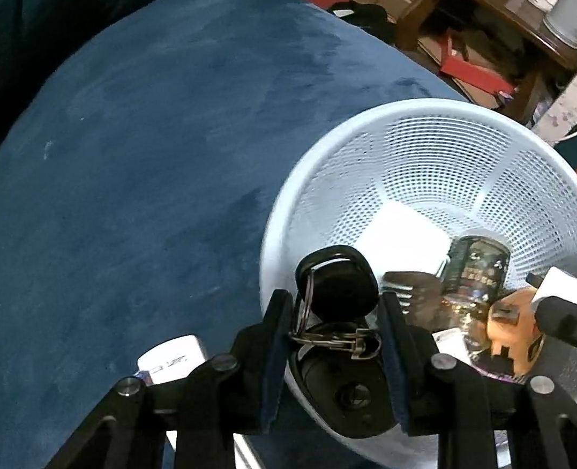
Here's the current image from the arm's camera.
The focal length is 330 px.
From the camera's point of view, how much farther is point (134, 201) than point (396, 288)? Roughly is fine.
Roughly 8 cm.
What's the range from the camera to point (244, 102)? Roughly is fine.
Roughly 31 cm.
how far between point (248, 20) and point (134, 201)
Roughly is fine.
Roughly 27 cm.
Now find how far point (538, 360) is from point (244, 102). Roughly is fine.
Roughly 35 cm.
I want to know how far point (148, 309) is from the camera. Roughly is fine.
Roughly 25 cm.
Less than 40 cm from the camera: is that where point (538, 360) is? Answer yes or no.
Yes.
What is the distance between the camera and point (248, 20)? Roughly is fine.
Roughly 36 cm.
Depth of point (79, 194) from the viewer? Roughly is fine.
Roughly 29 cm.
